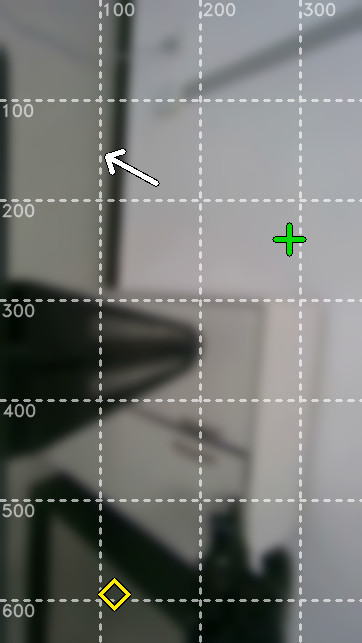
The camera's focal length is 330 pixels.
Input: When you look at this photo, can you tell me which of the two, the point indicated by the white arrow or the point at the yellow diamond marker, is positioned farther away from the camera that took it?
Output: point indicated by the white arrow
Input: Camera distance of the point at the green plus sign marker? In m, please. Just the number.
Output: 0.775
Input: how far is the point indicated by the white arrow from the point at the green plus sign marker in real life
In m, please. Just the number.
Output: 0.722
